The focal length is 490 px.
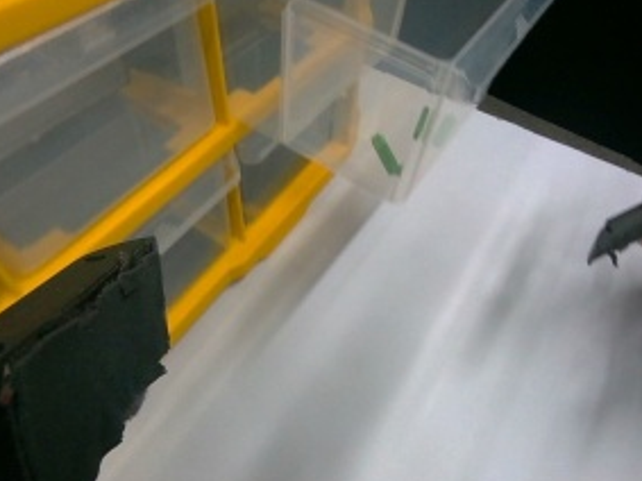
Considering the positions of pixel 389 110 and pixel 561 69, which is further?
pixel 561 69

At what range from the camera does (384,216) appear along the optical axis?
15.03 inches

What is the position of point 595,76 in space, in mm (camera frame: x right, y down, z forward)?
(668, -401, 1143)

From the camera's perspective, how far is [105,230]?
0.214m

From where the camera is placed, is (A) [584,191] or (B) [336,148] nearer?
(B) [336,148]

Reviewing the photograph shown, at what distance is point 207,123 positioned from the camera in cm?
24.8

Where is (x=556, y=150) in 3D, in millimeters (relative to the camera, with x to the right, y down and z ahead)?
(217, -82, 436)

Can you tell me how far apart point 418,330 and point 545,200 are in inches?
6.76

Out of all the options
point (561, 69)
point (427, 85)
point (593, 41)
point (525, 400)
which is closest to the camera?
point (427, 85)

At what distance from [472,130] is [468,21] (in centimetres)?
18.8

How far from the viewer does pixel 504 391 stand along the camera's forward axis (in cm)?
29.8

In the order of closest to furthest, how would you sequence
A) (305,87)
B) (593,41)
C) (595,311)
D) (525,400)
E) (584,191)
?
(305,87)
(525,400)
(595,311)
(584,191)
(593,41)

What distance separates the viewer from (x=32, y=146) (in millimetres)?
172

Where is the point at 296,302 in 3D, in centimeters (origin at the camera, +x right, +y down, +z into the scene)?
(-1.6, 4.2, 33.2)

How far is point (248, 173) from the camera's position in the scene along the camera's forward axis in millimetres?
305

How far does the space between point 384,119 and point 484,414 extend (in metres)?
0.192

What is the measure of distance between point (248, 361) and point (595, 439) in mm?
215

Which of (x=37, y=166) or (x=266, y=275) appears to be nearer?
(x=37, y=166)

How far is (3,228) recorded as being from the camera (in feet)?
0.583

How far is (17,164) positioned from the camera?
0.171m

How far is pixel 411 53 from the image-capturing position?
0.171 metres

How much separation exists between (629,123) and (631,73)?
13.5 centimetres

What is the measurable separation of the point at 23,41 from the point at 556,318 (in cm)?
32.9
